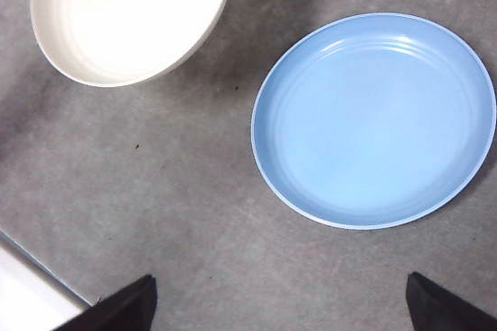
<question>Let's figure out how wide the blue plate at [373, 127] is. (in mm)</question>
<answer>197 mm</answer>
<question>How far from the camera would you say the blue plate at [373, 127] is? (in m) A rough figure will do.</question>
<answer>0.35 m</answer>
